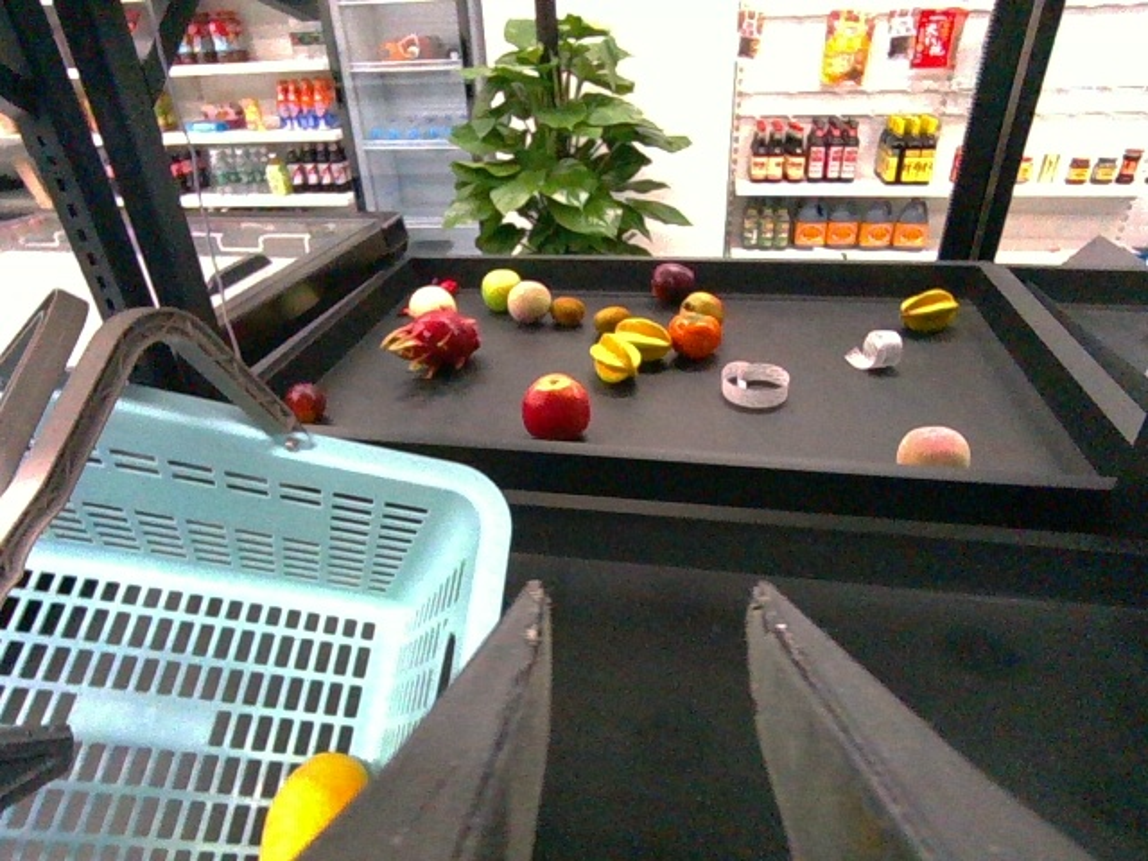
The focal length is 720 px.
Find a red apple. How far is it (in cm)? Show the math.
Position in the image: (558, 406)
Edge pixels: (521, 407), (591, 407)
Size in pixels = 591 − 521 = 70 px
Actual size ≈ 9.6 cm
Distance = focal length × actual size ÷ size in pixels = 720 × 9.6 ÷ 70 = 98.7 cm
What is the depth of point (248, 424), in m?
0.385
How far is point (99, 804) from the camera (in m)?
0.448
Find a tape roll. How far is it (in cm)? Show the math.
Position in the image: (754, 381)
Edge pixels: (722, 384), (788, 389)
Size in pixels = √((788 − 722)² + (389 − 384)²) = 66 px
Actual size ≈ 9.8 cm
Distance = focal length × actual size ÷ size in pixels = 720 × 9.8 ÷ 66 = 106.9 cm
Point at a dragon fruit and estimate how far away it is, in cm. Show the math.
Position in the image: (433, 339)
Edge pixels: (410, 369), (456, 309)
Size in pixels = √((456 − 410)² + (369 − 309)²) = 76 px
Actual size ≈ 12.6 cm
Distance = focal length × actual size ÷ size in pixels = 720 × 12.6 ÷ 76 = 119.4 cm
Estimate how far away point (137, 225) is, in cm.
76.4
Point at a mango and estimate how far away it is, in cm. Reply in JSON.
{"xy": [314, 800], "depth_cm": 42.7}
